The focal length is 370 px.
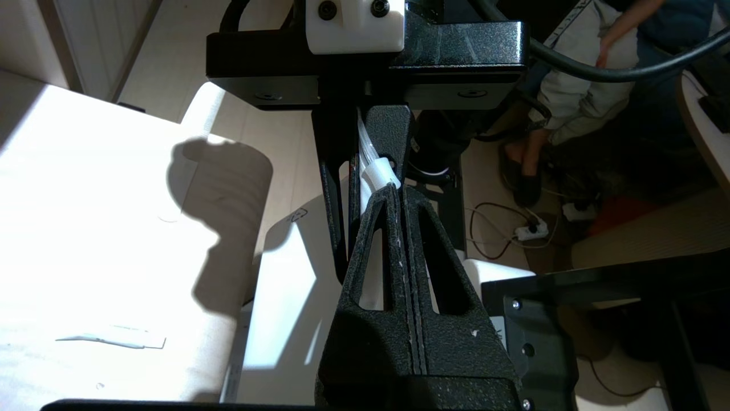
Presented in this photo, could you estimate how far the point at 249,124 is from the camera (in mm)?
1290

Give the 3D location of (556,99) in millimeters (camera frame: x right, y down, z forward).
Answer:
(713, -427, 1397)

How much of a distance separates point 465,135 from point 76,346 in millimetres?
458

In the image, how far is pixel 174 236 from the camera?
0.316 m

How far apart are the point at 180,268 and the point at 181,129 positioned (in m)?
0.139

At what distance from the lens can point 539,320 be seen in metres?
0.243

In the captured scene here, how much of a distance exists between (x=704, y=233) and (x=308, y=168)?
4.147 ft

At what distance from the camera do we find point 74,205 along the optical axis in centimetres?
29.4

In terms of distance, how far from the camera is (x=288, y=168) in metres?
1.300

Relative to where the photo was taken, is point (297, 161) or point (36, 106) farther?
point (297, 161)

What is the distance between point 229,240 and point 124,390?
0.134m

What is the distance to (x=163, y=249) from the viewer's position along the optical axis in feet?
1.010

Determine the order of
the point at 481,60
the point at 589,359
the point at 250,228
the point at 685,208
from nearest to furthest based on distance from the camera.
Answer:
the point at 481,60 → the point at 250,228 → the point at 685,208 → the point at 589,359

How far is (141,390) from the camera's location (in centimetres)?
26.3

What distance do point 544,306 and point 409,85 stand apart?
0.191m

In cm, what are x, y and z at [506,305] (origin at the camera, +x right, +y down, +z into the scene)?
(9.0, 6.1, 24.2)

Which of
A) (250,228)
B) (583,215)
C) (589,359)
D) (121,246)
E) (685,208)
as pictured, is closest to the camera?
(121,246)

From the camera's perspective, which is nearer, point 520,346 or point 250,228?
point 520,346

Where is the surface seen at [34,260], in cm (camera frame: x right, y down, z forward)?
(-24.5, 3.4, 26.9)

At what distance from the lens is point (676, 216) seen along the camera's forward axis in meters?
1.227

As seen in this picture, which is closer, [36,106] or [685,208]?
[36,106]

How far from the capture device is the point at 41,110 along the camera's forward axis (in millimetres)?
314

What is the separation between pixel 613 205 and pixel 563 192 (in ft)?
0.740
